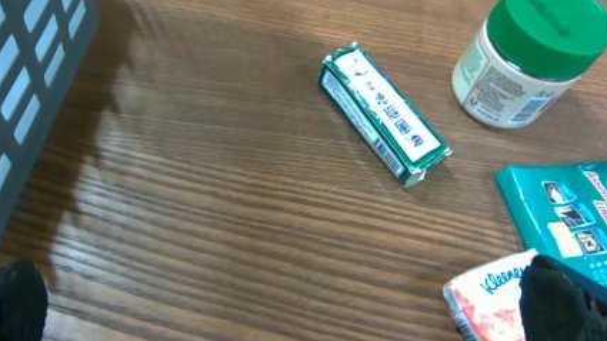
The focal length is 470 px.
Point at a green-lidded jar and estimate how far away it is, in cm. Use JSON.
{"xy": [546, 34], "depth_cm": 26.2}
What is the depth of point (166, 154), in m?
0.29
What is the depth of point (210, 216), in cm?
27.1
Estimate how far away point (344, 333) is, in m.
0.24
